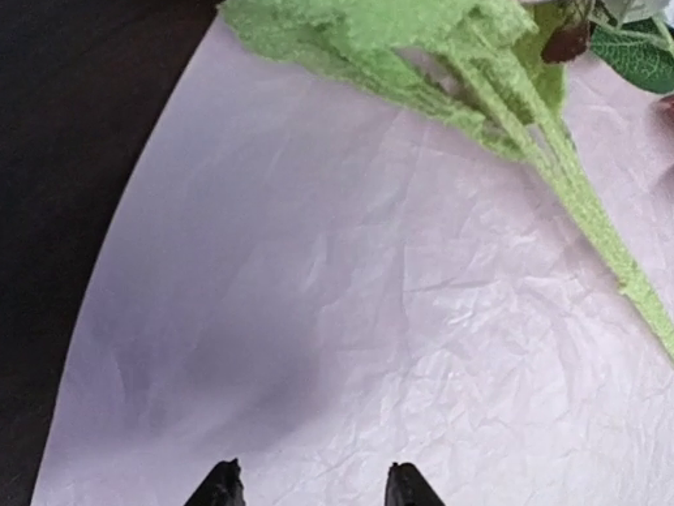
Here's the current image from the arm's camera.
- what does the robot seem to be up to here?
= handling or arranging artificial flowers
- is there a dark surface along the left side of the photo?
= yes, there's a dark surface on the left.
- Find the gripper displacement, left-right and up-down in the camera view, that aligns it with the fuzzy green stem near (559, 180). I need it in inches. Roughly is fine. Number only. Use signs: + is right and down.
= [3, -2]
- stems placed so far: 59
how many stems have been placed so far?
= 59 stems
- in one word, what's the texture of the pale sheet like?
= wrinkled
